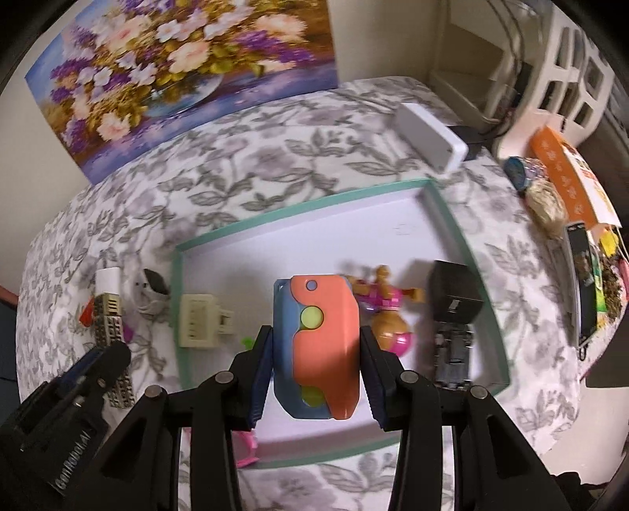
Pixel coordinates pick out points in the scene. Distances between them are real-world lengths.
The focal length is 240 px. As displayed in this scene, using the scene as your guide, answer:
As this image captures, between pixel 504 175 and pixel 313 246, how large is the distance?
310 mm

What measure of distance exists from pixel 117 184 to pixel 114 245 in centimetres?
16.4

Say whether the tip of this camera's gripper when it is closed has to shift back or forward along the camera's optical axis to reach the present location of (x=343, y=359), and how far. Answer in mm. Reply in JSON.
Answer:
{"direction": "back", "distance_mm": 29}

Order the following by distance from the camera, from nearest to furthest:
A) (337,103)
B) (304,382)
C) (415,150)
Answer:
(304,382) < (415,150) < (337,103)

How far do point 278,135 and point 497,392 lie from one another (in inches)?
15.93

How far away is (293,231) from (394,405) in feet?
0.675

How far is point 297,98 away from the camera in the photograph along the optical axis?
1.147ft

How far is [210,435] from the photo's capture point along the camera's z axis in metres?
0.051

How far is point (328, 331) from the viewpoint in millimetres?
104

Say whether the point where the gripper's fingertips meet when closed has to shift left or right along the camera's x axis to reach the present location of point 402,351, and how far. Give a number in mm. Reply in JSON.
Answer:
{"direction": "right", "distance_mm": 67}

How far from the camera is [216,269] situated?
0.244 metres

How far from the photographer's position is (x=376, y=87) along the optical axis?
34.8 cm

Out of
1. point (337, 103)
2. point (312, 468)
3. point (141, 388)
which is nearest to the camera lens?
point (312, 468)

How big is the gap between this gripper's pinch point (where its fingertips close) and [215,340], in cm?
11.8

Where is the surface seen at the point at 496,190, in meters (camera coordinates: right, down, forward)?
(0.251, -0.109, 0.249)

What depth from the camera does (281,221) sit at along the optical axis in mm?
242

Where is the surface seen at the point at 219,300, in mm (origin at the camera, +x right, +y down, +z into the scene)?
(-96, 31, 232)

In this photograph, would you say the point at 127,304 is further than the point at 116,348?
Yes

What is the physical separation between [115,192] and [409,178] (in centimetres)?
50.4

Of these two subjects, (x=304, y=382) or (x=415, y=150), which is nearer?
(x=304, y=382)

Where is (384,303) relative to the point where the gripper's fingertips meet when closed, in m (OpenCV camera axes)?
(0.055, -0.010, 0.053)

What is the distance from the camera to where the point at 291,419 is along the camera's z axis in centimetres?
18.6

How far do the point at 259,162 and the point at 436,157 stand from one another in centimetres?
23.2

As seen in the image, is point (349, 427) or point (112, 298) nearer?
point (112, 298)

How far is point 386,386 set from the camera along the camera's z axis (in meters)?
0.074

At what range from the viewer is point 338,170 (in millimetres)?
277

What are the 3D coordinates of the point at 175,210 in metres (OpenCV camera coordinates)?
(-0.187, -0.081, 0.282)
